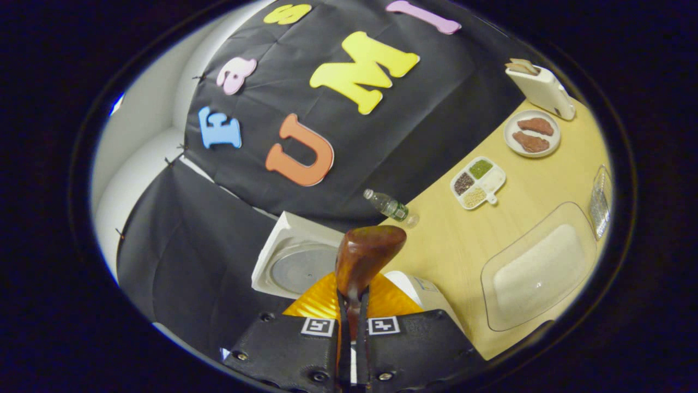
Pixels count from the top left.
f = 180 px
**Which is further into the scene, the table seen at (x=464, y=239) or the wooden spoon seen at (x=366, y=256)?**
table

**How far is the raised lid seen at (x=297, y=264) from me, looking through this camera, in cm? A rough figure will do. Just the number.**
27

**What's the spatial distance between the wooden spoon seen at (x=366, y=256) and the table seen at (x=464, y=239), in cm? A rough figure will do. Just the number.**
42

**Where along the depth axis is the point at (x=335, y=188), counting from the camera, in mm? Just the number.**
785

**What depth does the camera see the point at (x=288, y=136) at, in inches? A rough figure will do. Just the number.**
26

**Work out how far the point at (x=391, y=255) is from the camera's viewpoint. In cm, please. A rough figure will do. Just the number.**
8

